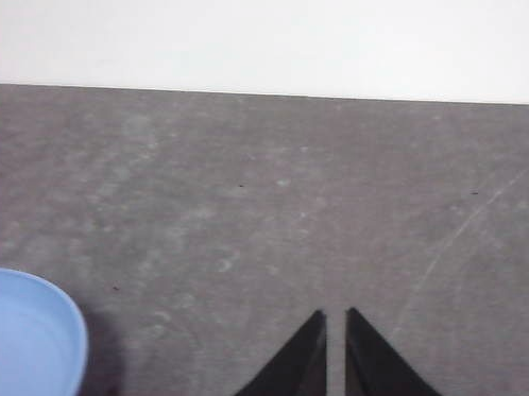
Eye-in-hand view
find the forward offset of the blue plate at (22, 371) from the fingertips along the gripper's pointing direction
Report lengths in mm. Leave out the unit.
107

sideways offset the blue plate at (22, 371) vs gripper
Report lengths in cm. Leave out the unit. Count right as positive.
-16.9

